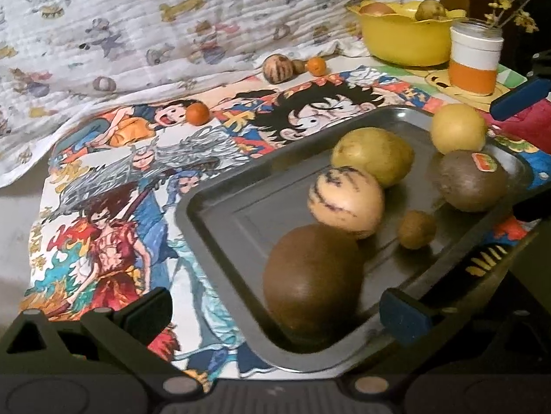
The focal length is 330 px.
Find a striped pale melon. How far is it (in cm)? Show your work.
Pixel: (346, 201)
Edge pixels: (313, 184), (382, 214)
Size in pixels = √((382 - 313)² + (214 - 184)²) = 75 px
Physical size ≈ 5.2 cm
Depth = focal length · physical size / size in pixels = 330 · 5.2 / 75 = 22.9 cm
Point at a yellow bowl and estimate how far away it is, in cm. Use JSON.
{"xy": [401, 38], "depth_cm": 44.0}
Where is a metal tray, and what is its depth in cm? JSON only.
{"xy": [229, 214], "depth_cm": 28.0}
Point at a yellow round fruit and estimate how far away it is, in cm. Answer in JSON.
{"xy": [459, 128], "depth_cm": 26.6}
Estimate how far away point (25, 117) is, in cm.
40.5
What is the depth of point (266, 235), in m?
0.25
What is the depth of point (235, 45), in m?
0.49
